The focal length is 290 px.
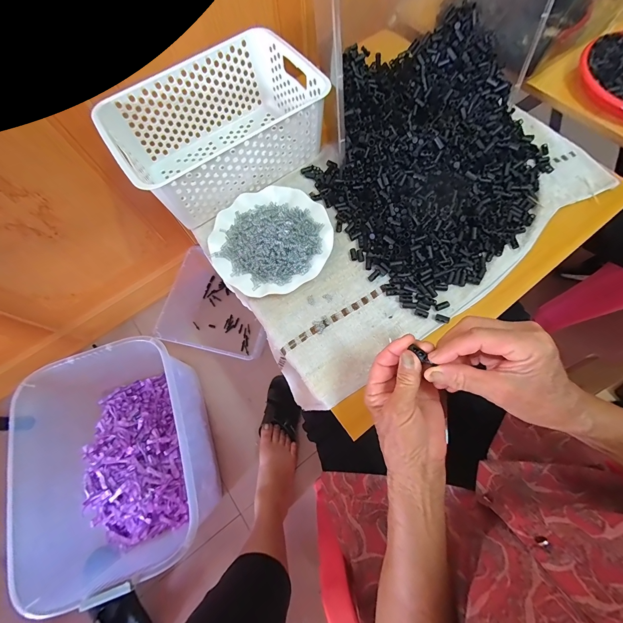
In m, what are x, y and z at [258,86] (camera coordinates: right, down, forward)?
(-0.097, -0.411, 0.533)

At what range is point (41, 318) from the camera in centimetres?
75.8

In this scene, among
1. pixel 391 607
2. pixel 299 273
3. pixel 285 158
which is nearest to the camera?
pixel 391 607

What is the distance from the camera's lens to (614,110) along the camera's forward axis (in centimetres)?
49.9

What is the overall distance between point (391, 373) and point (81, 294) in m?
0.840

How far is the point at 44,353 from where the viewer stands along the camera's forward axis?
856mm

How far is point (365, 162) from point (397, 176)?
0.179 ft

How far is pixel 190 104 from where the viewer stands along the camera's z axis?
0.496 m

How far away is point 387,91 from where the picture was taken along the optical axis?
49.3 centimetres

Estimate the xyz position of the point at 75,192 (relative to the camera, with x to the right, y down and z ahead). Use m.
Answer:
(-0.470, -0.237, 0.581)

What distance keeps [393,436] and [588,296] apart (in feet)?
2.572

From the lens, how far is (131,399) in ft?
2.752

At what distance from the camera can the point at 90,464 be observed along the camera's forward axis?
72.2 cm

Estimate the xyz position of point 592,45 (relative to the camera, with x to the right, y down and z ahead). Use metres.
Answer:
(0.519, -0.491, 0.539)

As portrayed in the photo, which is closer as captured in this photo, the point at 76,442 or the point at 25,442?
the point at 25,442

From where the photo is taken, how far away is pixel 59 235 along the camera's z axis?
62.0cm

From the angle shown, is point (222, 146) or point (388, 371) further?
point (222, 146)

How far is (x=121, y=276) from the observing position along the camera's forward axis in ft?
2.630

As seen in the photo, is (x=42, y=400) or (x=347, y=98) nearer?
(x=347, y=98)

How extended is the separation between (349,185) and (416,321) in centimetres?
23.7

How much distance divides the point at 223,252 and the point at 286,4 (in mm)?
520

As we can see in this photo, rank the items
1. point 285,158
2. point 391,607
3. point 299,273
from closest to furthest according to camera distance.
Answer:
point 391,607
point 299,273
point 285,158

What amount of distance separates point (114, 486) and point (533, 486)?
0.855m
